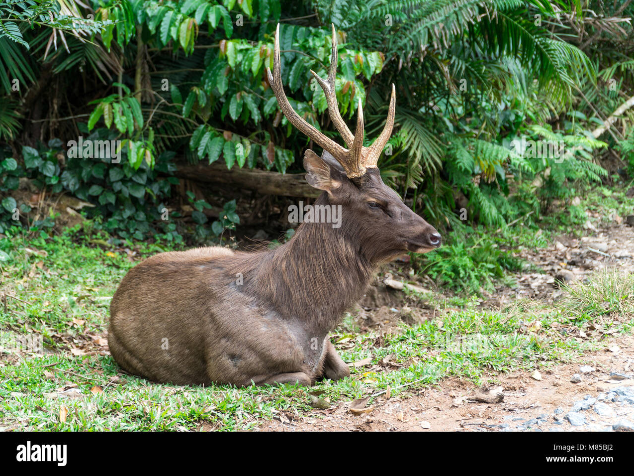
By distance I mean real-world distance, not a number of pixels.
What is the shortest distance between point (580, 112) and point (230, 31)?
675cm

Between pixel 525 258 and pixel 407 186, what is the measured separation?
76.6 inches

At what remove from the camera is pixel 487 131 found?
29.0ft

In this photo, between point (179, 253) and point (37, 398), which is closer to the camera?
point (37, 398)

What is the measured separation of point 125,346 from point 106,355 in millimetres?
553

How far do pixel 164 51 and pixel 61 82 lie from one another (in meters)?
1.43

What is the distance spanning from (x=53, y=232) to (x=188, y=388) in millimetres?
4251

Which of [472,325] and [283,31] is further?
[283,31]

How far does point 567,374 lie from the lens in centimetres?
439

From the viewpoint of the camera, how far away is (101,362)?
5091mm

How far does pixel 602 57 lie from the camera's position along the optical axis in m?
10.5

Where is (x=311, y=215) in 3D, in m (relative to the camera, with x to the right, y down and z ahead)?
(-0.04, -0.17, 4.60)

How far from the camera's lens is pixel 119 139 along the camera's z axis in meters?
7.94

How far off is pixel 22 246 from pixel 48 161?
4.49 ft

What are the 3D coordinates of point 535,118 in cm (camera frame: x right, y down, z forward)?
(336, -183, 966)

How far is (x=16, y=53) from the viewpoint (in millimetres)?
7031

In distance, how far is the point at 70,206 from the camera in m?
8.10

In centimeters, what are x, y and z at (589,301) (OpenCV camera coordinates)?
(243, 57, 561)

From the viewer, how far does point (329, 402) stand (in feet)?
13.7

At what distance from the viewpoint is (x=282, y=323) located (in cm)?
447

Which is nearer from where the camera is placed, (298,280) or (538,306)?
(298,280)
